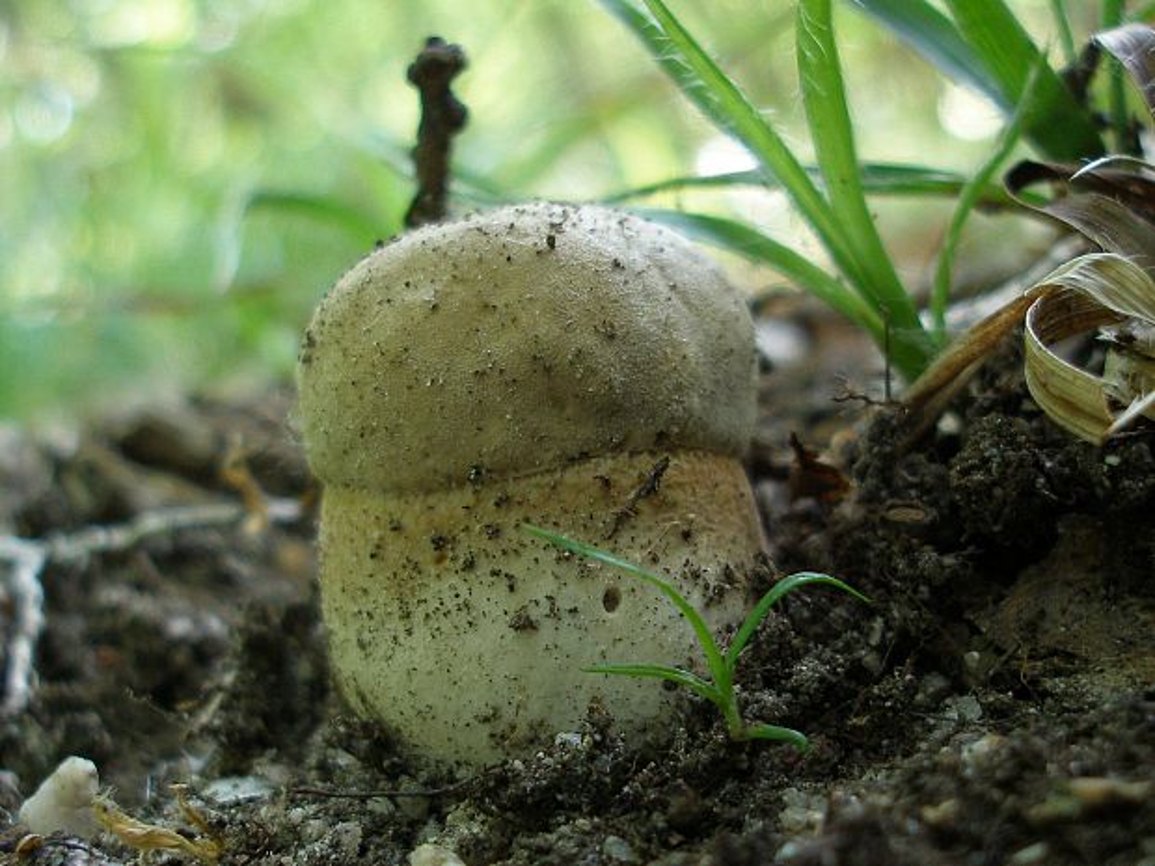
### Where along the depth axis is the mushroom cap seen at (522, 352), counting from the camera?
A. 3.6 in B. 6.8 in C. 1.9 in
B

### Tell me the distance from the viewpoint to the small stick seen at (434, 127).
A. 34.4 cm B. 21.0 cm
B

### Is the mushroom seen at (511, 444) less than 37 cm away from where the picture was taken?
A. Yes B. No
A

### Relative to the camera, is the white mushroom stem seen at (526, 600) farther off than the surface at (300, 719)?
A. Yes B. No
B

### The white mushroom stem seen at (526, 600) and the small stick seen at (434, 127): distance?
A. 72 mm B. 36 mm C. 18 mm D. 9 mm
A

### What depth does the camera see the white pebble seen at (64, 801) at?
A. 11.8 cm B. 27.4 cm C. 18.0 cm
C

